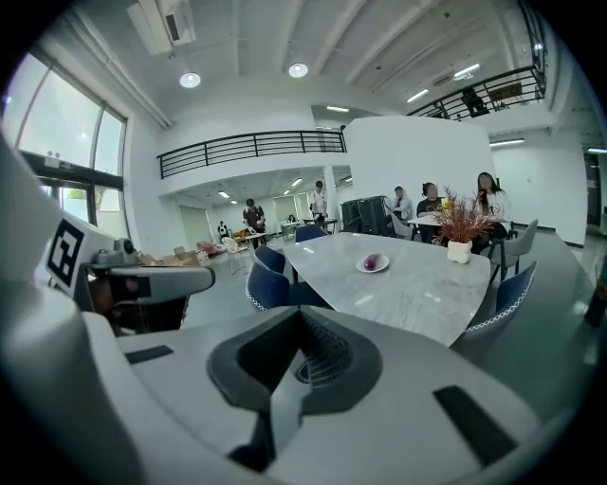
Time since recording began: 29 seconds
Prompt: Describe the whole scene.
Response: A wide, round-edged view shows a bright, high-ceilinged room with a pale table in the middle and chairs around it. Several people are sitting or standing farther back, and an upper level with dark railings runs above them. Parts of a pale robot fill the foreground and the left side.

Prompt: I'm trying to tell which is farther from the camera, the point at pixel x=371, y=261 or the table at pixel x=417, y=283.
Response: point at pixel x=371, y=261

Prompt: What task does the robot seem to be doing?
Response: It seems to be facing or approaching the marble-topped table, perhaps to handle what is on it, but no grasp is under way.

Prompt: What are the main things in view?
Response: Tables, chairs, a plate, a potted plant, people, a railing, windows

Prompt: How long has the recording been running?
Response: The recording has been running for 29 seconds.

